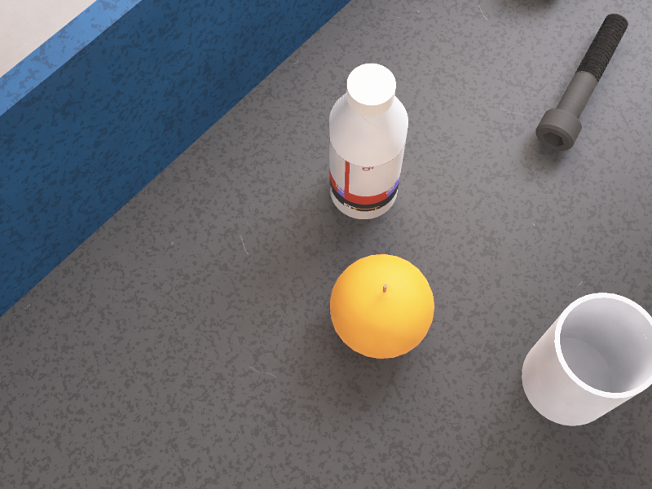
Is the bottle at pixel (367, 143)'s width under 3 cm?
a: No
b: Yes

a: No

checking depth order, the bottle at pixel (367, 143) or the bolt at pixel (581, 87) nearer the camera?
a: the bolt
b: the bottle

b: the bottle

